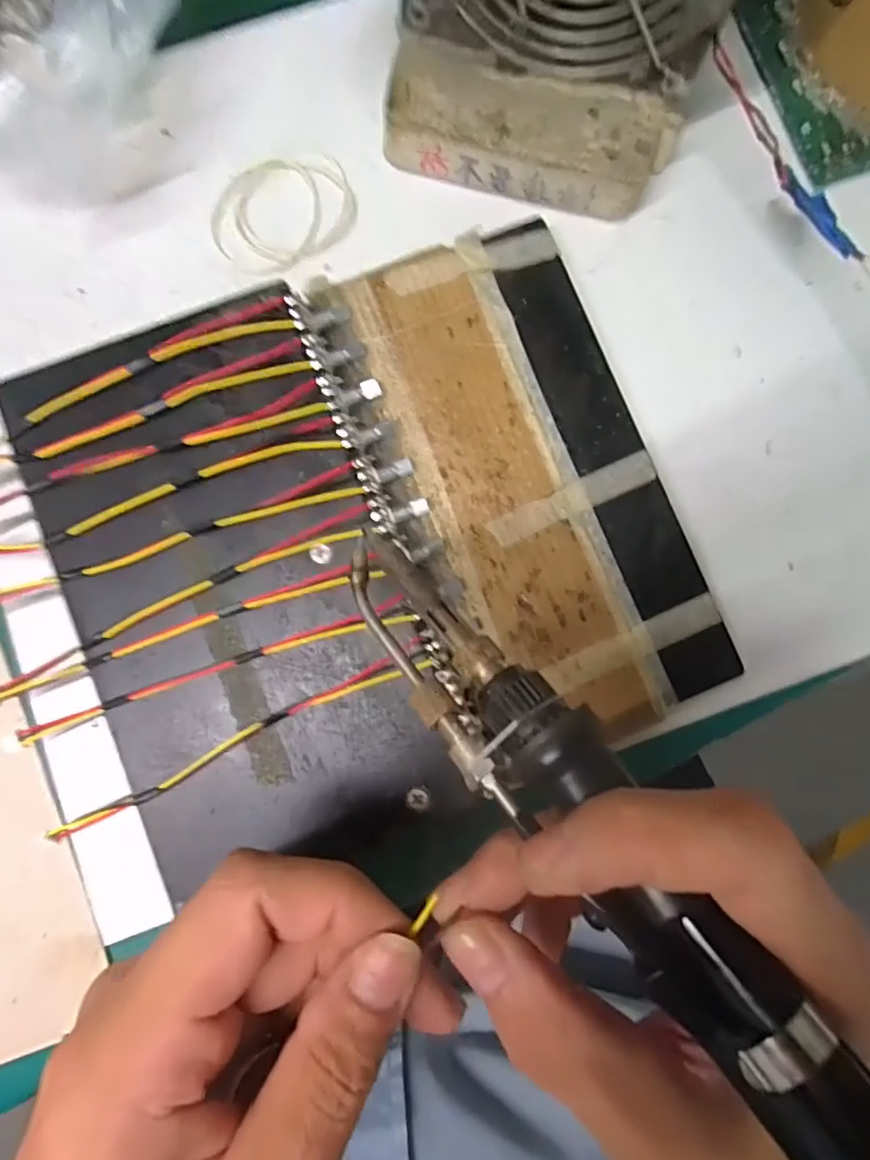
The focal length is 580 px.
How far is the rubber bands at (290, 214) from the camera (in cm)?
24.9
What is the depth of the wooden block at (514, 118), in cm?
24.6
